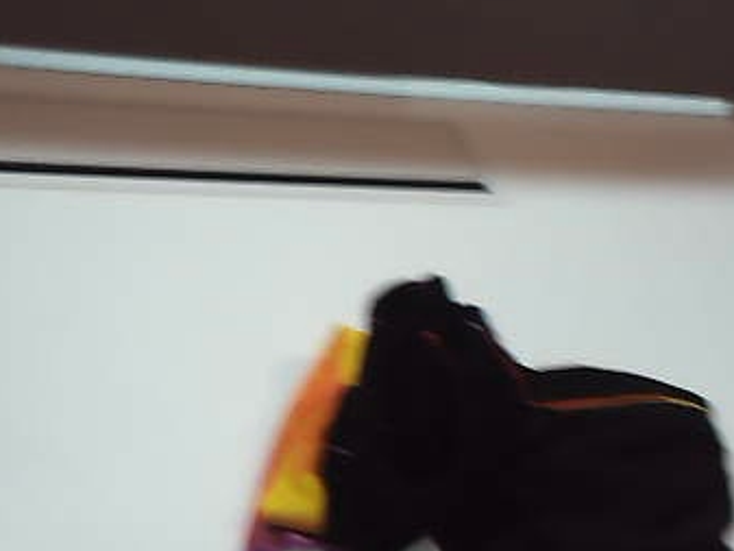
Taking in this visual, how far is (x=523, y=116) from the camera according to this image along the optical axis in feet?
2.808

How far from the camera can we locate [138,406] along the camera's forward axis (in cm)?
50.4

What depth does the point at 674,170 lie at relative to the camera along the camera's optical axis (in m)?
0.843

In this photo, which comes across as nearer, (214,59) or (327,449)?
(327,449)

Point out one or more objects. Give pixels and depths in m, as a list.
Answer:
- hem [308,443]: 0.481 m

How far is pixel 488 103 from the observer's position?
2.834 ft

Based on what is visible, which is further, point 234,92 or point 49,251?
point 234,92

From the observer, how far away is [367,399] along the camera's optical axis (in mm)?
463

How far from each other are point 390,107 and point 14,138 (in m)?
0.304

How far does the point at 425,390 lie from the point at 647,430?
0.123 meters

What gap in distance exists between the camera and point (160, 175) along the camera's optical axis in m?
0.666

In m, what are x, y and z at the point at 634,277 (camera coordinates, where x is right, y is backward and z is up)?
(0.188, -0.704, -0.002)

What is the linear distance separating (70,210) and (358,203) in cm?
19.7

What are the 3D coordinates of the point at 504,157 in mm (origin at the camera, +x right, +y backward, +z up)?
(109, -794, 94)

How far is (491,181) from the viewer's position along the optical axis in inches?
29.99

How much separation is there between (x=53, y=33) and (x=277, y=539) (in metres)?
0.441

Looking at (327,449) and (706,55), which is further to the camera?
(706,55)

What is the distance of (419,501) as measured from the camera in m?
0.427
